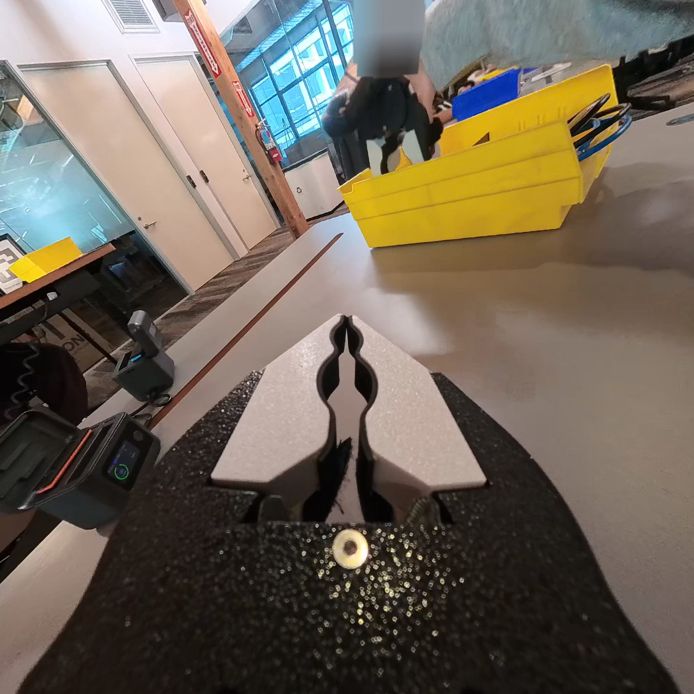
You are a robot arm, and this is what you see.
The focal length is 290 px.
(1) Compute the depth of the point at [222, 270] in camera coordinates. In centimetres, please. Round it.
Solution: 428cm.
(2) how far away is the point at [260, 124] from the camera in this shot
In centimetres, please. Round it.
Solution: 312cm.
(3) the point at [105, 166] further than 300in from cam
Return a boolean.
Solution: False
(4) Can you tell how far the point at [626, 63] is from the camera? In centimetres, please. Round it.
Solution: 195cm.
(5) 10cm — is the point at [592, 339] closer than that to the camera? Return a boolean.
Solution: False
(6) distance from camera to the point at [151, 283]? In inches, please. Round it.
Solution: 140in.
